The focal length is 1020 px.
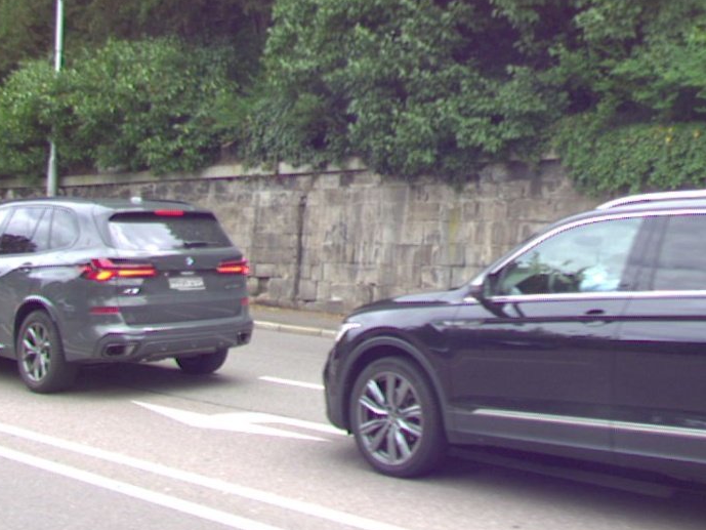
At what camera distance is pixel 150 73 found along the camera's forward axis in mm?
18966

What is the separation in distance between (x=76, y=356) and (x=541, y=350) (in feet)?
16.4

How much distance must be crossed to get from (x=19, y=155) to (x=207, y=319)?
1577 cm

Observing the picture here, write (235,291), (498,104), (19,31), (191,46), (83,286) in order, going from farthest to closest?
(19,31) → (191,46) → (498,104) → (235,291) → (83,286)

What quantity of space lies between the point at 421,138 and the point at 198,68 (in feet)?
20.6

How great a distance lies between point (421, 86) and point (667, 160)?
3.69 meters

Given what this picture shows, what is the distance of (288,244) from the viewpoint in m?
17.0

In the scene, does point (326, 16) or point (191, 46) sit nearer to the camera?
point (326, 16)

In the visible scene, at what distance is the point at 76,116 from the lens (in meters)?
20.0

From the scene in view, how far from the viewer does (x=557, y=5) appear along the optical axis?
41.8ft

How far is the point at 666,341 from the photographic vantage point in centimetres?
487

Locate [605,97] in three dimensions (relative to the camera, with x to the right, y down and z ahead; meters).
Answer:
(3.45, -2.22, 13.70)

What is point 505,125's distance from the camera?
14.9 meters

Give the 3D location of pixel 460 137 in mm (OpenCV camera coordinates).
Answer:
(1461, -1676, 13684)

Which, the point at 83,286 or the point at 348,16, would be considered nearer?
the point at 83,286

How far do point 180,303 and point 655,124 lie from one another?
716 centimetres

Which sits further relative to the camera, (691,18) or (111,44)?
(111,44)

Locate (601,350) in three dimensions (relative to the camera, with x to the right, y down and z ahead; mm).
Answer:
(1255, 414, 5089)

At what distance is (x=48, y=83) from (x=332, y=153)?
787 cm

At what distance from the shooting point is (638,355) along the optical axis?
4.99 m

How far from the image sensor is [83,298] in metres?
9.05

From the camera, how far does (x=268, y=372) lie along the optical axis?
11.1 m

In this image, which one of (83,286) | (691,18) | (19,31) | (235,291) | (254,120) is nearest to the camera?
(83,286)
